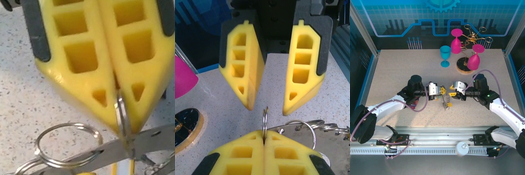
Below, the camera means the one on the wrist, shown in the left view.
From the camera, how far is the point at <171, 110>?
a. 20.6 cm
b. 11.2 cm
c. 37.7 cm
c.
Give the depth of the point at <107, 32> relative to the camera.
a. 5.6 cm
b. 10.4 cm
b.
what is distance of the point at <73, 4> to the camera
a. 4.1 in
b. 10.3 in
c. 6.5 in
a.
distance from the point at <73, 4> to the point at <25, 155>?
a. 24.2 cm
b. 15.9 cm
a.
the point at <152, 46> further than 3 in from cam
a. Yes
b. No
a.
